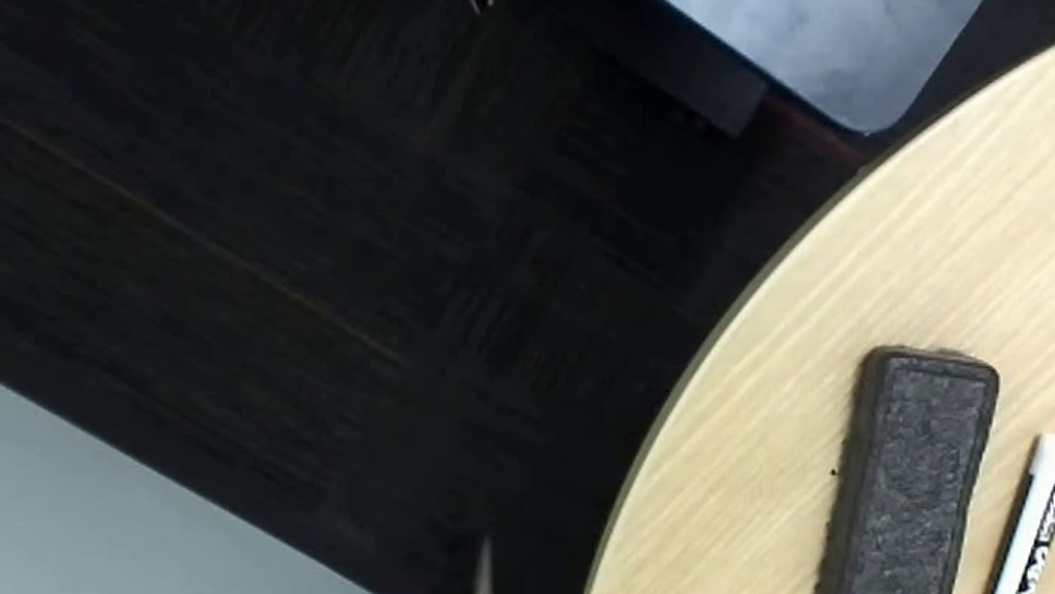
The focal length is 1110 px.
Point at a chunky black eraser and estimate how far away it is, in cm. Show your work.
Location: (924, 392)
Edge pixels: (840, 485), (967, 513)
Size in the image = sqrt((967 - 840)**2 + (513 - 485)**2) = 130 px
True size ~ 5.2 cm
Depth = focal length * true size / size in the image = 1110 * 5.2 / 130 = 44.4 cm
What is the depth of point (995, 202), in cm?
45.1
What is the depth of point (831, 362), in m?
0.465
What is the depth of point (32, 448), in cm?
109.0
